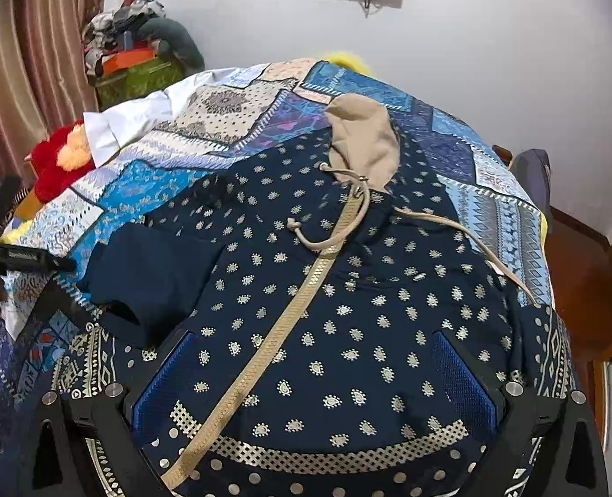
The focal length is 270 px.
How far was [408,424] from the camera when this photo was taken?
0.153 metres

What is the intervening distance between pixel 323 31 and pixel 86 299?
144.5 centimetres

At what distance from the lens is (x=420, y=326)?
0.686 ft

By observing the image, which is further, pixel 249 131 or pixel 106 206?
pixel 249 131

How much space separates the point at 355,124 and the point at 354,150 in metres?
0.070

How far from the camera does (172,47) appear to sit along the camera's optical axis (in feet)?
3.721

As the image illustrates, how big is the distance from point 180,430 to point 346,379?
130mm

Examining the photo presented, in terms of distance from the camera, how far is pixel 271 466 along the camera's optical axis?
0.135 m

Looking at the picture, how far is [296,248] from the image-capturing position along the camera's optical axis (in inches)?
10.36

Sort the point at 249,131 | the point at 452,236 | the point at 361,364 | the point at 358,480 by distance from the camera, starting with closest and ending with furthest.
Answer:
1. the point at 358,480
2. the point at 361,364
3. the point at 452,236
4. the point at 249,131

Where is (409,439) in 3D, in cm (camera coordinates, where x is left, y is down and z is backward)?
(-7.0, 13.1, -14.3)

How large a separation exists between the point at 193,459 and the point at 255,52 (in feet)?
5.489

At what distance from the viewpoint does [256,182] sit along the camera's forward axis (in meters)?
0.303

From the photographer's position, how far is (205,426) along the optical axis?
0.153 meters

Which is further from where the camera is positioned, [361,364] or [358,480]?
[361,364]

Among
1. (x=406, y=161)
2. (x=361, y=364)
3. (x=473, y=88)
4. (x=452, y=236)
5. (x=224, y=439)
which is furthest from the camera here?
(x=473, y=88)

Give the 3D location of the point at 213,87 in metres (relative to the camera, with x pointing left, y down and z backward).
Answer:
(0.237, -0.407, -0.573)

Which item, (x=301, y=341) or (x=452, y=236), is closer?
(x=301, y=341)

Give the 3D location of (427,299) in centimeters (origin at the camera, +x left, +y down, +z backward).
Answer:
(-10.8, 4.5, -22.3)

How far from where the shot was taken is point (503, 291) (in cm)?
20.8

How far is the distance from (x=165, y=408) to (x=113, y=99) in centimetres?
180.3

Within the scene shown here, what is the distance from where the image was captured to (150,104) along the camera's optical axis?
57.2cm

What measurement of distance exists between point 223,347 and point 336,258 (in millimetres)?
129
